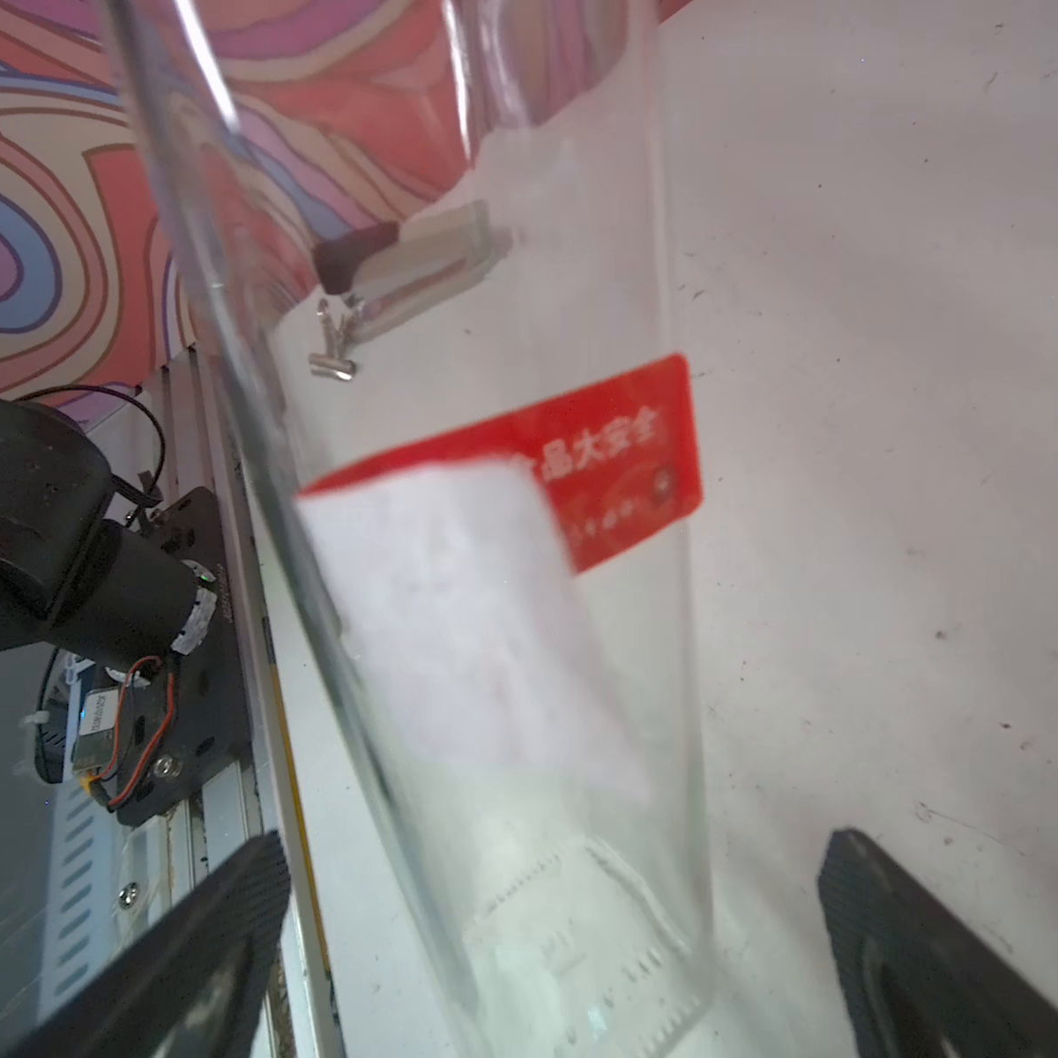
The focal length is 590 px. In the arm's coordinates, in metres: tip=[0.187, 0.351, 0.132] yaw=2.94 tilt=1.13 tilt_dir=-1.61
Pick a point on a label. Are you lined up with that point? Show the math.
Label: at (103, 699)
Spot straight below the gripper: (687, 932)
Gap right in the picture ≈ -0.303 m
Gap up in the picture ≈ 0.104 m
Picture right, in the arm's axes = (cos(yaw), sin(yaw)) = (cos(2.94), sin(2.94)) = (-0.980, 0.200)
Picture up, in the arm's axes = (-sin(yaw), cos(yaw)) = (-0.200, -0.980)
Move = gap right * picture right + gap up * picture up = -0.303 * (-0.980, 0.200) + 0.104 * (-0.200, -0.980) = (0.276, -0.163) m
New position = tip + move = (0.187, 0.351) + (0.276, -0.163) = (0.463, 0.188) m
Length of the move = sqrt(0.276^2 + (-0.163)^2) = 0.321 m
Lined up (within 0.02 m)? 0.321 >= 0.02, so no
